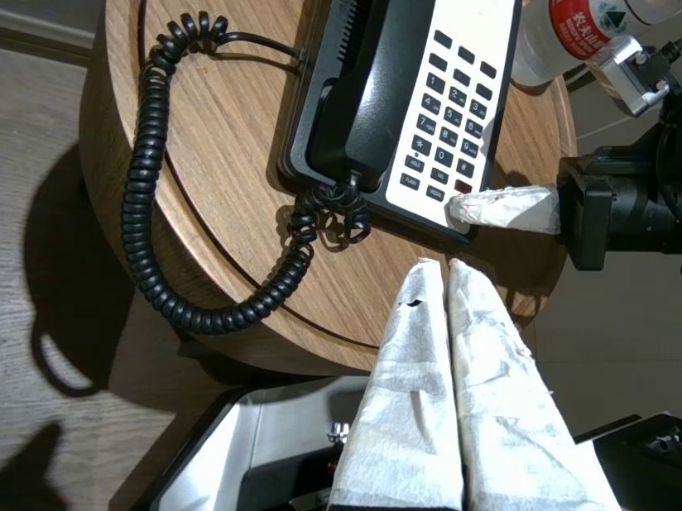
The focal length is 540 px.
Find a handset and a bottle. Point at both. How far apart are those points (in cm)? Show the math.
Handset: pixel (367, 102), depth ≈ 32.1 cm
Bottle: pixel (566, 26), depth ≈ 42.2 cm
Difference in the image plane ≈ 18.0 cm
Depth difference = 42.2 − 32.1 = 10.1 cm
Total distance = √(difference in the image plane² + depth difference²) = √(18.0² + 10.1²) = 20.6 cm
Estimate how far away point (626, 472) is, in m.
0.341
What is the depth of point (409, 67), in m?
0.337
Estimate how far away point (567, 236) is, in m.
0.358
